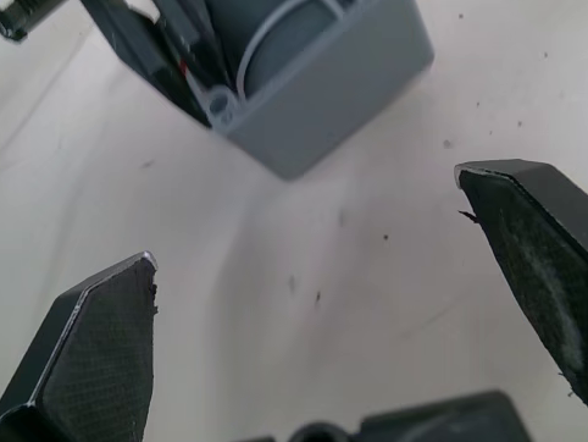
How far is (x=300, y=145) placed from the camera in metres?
0.156

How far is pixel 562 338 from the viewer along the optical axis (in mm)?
75

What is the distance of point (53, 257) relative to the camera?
181mm

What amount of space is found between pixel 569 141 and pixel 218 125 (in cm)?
10.4

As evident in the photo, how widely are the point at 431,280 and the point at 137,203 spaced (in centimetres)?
10.9

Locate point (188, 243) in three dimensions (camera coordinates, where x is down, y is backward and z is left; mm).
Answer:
(8, -167, 37)

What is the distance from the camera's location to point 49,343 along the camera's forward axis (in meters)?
0.070

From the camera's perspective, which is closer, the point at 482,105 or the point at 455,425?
the point at 455,425

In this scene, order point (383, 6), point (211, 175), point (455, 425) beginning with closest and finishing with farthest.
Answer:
point (455, 425) < point (383, 6) < point (211, 175)

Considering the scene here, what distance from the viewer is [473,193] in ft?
0.320

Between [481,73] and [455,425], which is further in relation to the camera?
[481,73]

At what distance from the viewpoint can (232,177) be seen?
0.174m

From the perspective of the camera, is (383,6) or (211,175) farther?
(211,175)

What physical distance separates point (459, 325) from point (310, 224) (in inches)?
2.12

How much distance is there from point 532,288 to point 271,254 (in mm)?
89

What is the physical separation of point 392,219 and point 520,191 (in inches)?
2.88

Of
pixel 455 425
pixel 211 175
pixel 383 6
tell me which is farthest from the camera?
pixel 211 175

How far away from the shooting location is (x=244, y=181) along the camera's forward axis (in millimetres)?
172

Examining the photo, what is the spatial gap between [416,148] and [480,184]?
0.068 meters

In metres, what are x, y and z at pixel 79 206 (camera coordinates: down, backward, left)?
(-0.006, -0.189, 0.086)

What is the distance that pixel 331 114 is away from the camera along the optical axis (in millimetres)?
151

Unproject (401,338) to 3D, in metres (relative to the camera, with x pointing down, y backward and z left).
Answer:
(0.032, -0.137, -0.030)

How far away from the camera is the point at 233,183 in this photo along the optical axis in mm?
173
